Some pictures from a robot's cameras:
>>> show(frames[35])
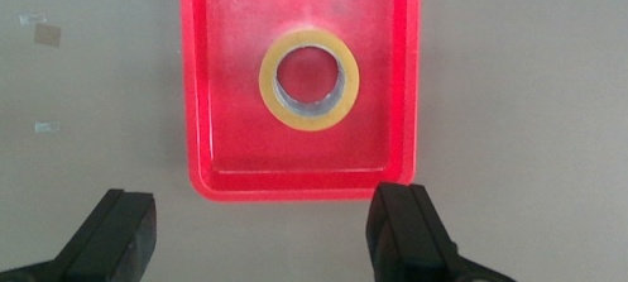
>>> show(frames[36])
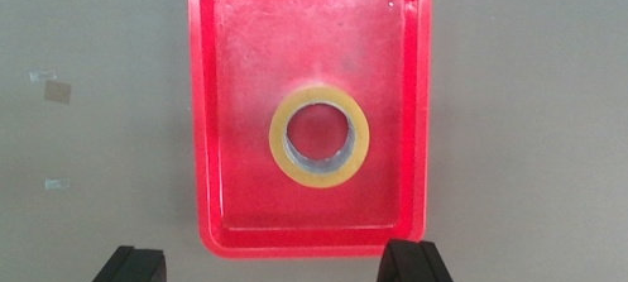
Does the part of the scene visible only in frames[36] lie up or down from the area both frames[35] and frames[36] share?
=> up
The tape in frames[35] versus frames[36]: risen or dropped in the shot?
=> risen
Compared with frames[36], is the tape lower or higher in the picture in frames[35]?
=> higher
